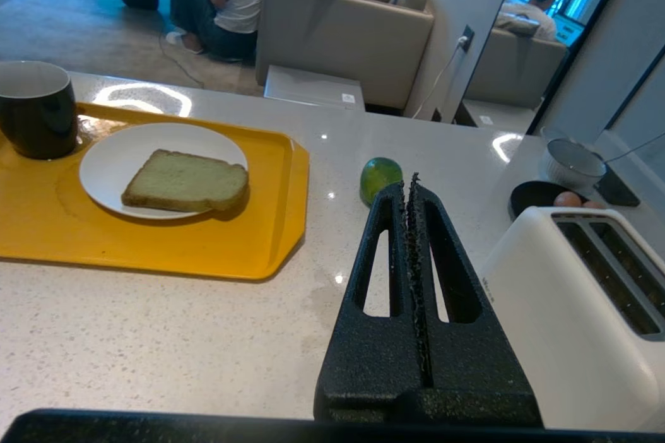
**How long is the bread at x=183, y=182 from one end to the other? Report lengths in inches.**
5.4 in

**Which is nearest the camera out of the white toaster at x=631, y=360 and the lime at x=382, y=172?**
the white toaster

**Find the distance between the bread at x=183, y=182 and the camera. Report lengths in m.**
0.510 m

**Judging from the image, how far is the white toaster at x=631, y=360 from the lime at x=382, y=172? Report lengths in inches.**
14.6 in

